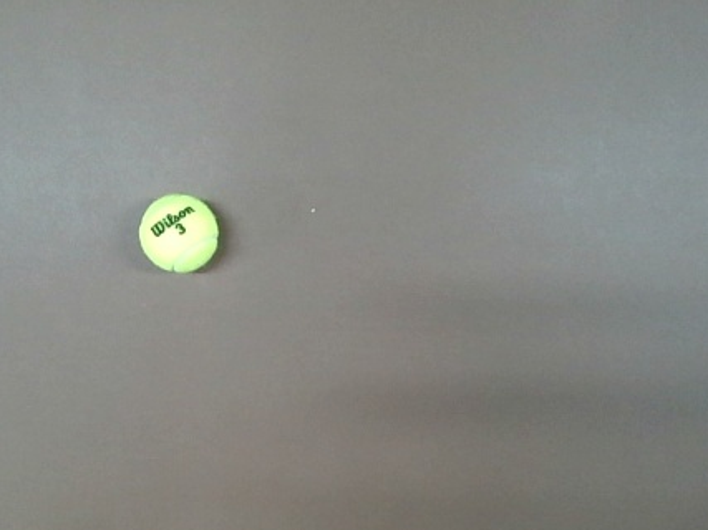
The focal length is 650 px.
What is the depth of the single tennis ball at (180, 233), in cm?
55.2
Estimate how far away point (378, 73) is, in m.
0.58
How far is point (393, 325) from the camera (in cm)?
62.1
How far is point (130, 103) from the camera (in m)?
0.58
